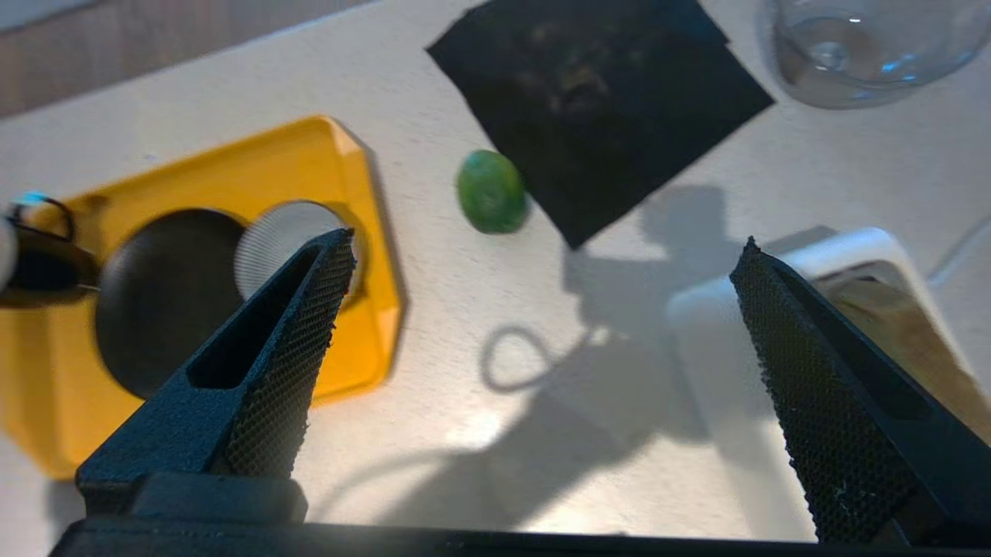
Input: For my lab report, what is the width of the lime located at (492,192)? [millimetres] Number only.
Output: 61
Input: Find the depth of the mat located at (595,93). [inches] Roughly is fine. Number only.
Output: 19
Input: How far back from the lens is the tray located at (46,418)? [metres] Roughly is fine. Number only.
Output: 0.51
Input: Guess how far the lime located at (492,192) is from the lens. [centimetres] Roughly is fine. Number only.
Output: 44
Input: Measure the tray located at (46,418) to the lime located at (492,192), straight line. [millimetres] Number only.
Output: 513
